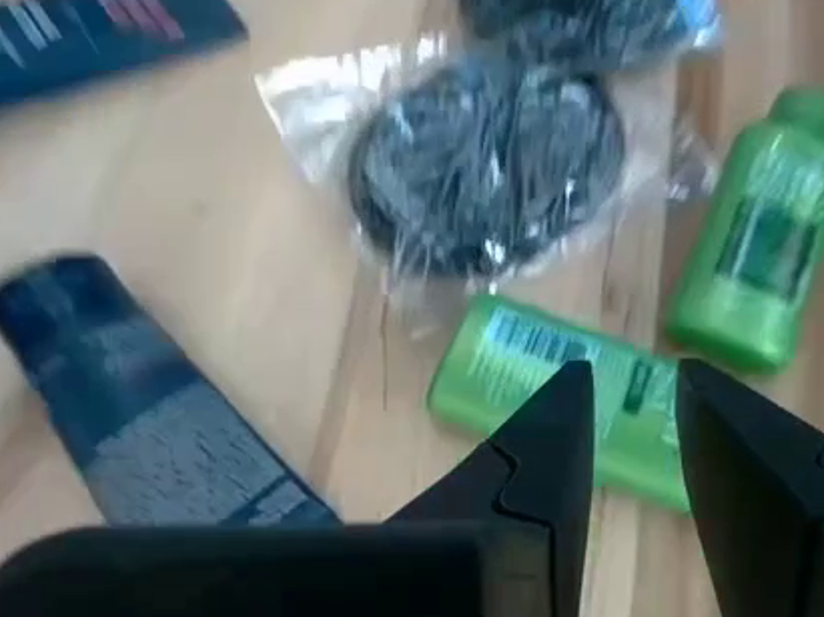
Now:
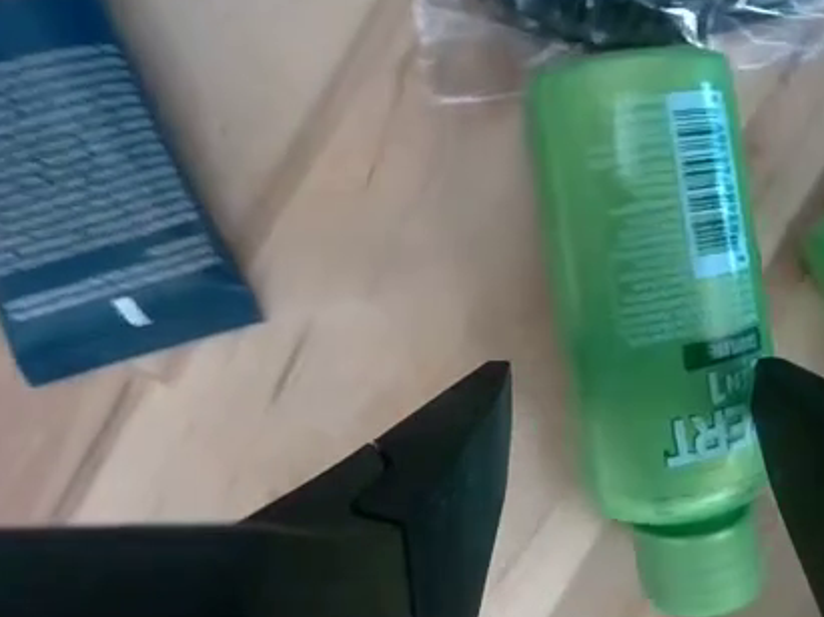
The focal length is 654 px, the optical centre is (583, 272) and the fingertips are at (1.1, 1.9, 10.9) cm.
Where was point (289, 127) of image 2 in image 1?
[323, 392]
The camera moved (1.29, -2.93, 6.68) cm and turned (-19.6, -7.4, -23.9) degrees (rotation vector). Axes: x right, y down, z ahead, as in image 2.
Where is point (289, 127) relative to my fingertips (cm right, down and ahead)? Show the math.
Match in image 1: (323, 392)
Lens distortion: small
Corrected for the turn = (323, 392) rotated by (19.6, 7.4, 23.9) degrees = (431, 75)
Parallax in x = 431 - 289 = 142 px
Pixels from centre = 431 - 583 = -152 px
Depth = (focal length · move right - pixels from centre · move ahead) / parallax = (654 · 1.29 - (-152) · 6.68) / 142 = (843.66 - (-1015.36)) / 142 = 1859.02 / 142 = 13.1 cm
Right of the camera = (x - centre x) · depth / focal length = (289 - 583) · 13.1 / 654 = -5.9 cm
Down from the camera = (y - centre y) · depth / focal length = (127 - 272) · 13.1 / 654 = -2.9 cm
From the fingertips = (right, down, depth) - fingertips = (-5.9, -2.9, 13.1) - (1.1, 1.9, 10.9) = (-7.0, -4.8, 2.2) cm
If I closed now, would that point be between the fingertips? no
